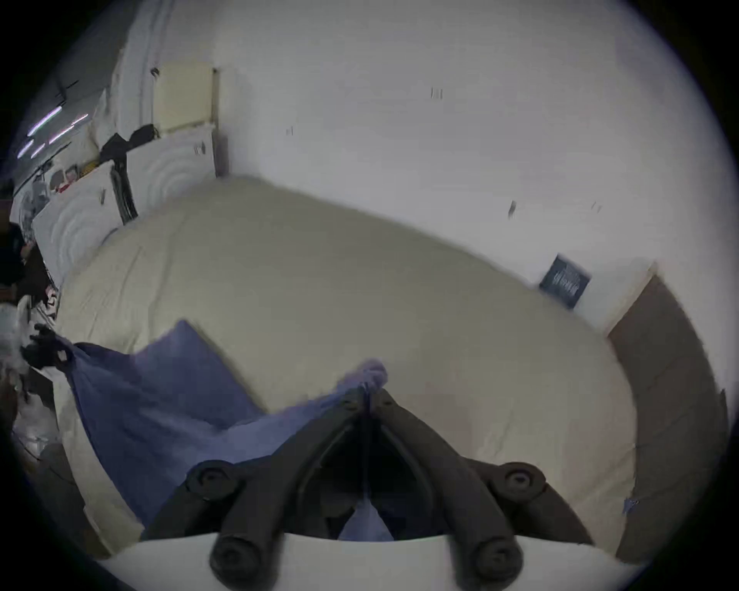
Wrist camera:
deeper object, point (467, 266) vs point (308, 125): Point (308, 125)
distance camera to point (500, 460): 0.224 meters
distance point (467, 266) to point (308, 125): 0.871 meters
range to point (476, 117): 0.474 meters
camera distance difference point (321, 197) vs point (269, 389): 0.627 meters
